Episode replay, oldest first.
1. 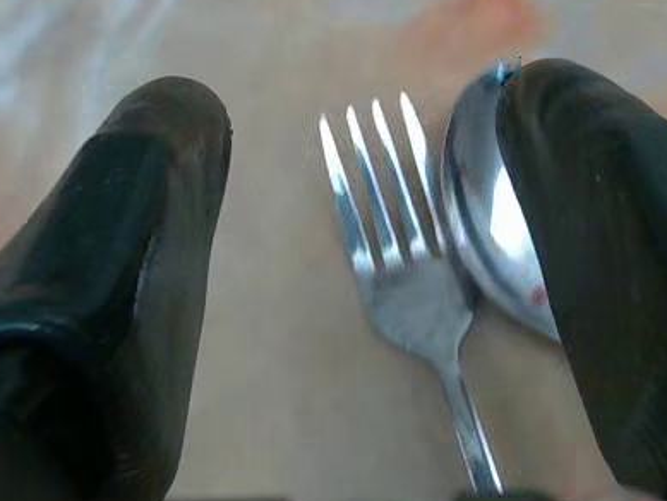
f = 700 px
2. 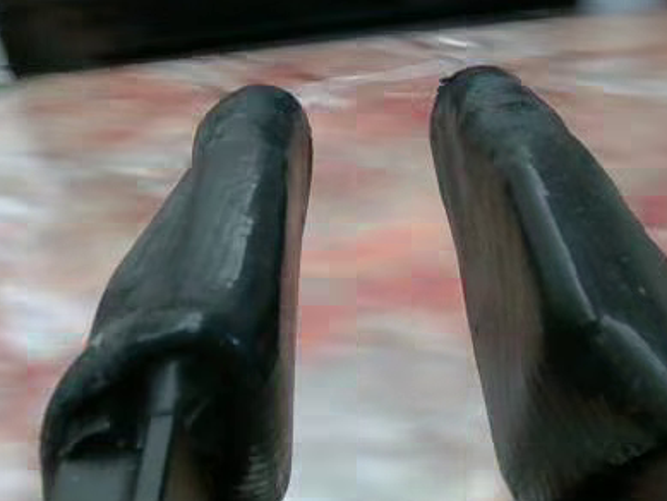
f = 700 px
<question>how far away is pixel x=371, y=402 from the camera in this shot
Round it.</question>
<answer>30 centimeters</answer>
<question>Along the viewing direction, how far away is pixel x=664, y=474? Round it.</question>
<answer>7 centimeters</answer>
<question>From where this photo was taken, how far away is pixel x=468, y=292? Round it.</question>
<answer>9 centimeters</answer>
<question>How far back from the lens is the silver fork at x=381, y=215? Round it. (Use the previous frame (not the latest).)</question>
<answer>15 centimeters</answer>
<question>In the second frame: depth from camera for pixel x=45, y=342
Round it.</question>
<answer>37 centimeters</answer>
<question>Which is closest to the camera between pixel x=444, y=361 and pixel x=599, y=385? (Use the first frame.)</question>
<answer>Pixel x=599, y=385</answer>
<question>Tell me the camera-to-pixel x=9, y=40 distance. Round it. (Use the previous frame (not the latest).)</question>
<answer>20 centimeters</answer>
